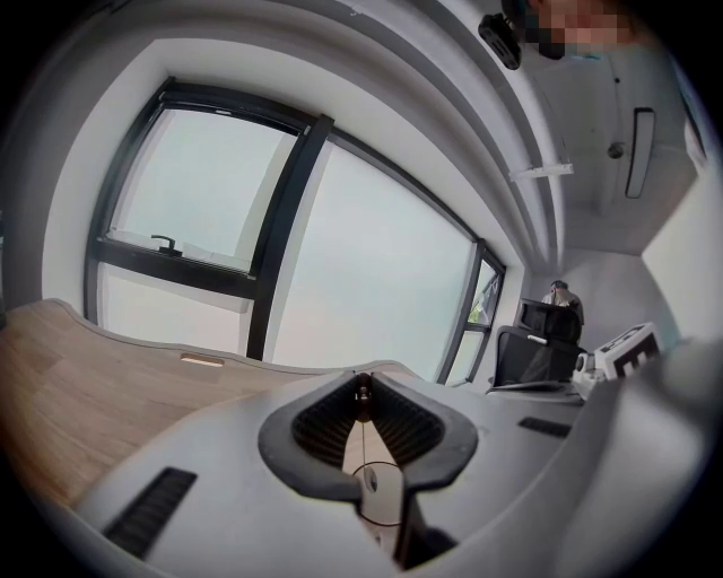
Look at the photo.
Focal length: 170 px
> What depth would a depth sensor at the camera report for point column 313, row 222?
around 80.2 centimeters
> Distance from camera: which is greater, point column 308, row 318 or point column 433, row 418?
point column 308, row 318
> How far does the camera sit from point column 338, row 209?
around 85.0 centimeters
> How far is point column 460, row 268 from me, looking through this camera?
around 147.5 centimeters
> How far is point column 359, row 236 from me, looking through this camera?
around 93.3 centimeters
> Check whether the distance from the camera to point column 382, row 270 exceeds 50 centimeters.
yes
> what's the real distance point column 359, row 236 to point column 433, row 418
around 94.5 centimeters
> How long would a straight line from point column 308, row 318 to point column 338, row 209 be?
around 59.9 centimeters
